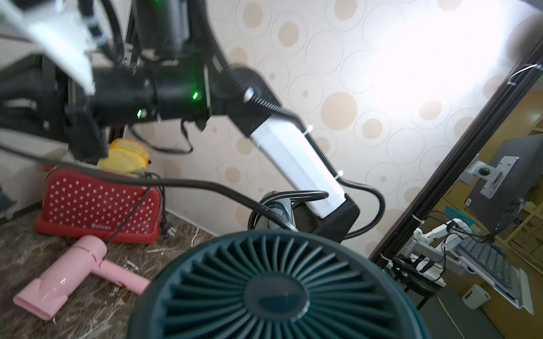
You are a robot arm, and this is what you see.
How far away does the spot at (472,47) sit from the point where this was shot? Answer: Looks like 0.597 m.
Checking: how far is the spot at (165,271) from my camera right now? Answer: The camera is 0.065 m from the spot at (165,271).
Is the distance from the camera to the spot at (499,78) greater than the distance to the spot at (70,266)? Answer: yep
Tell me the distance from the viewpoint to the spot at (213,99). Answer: 0.252 m or so.
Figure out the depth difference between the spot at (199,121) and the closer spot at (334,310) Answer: Roughly 0.212 m farther from the camera.
